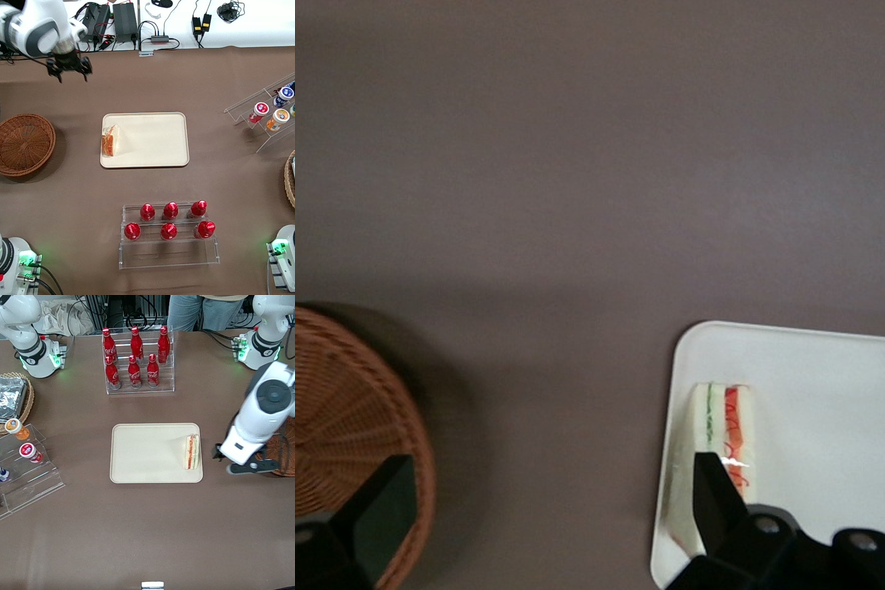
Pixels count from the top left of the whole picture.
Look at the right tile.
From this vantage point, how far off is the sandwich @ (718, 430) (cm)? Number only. 39.9
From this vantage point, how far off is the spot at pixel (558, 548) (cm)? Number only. 44.8
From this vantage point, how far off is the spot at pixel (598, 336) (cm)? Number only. 42.2
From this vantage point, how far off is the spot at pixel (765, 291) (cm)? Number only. 40.6
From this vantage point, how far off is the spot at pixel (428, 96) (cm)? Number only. 40.7
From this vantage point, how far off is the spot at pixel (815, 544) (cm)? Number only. 10.2
